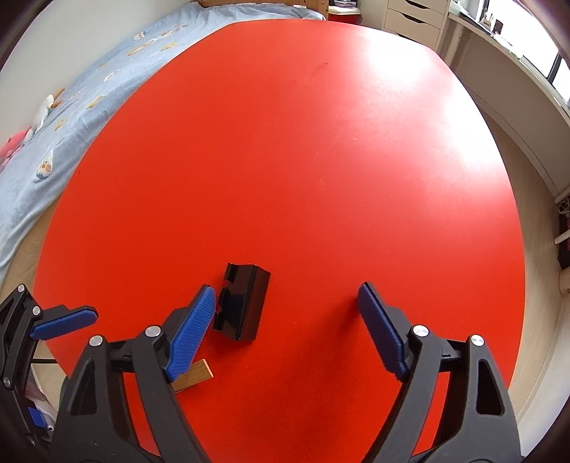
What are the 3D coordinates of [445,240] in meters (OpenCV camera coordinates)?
(0.115, 0.007, 0.126)

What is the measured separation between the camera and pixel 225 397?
9.8 cm

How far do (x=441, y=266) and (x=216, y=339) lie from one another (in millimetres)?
151

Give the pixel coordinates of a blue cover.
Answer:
(71, 93)

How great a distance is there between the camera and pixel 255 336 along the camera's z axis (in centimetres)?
11.3

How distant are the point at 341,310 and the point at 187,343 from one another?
0.083m

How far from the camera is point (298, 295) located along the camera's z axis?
0.121 m

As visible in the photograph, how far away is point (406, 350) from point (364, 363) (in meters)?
0.051

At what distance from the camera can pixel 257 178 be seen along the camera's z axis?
15.2 cm

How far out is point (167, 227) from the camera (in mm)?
142

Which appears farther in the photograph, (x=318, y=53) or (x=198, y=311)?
(x=318, y=53)

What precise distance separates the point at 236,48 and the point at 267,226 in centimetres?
32.6

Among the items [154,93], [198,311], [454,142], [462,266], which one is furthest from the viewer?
[154,93]

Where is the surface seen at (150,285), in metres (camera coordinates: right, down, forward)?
(-0.091, 0.037, 0.126)

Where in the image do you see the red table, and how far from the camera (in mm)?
(303, 142), 163 mm

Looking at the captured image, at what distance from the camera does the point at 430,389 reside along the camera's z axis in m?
0.040

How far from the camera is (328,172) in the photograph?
0.151m

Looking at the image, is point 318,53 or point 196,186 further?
point 318,53

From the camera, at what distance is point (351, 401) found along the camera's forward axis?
0.094 metres
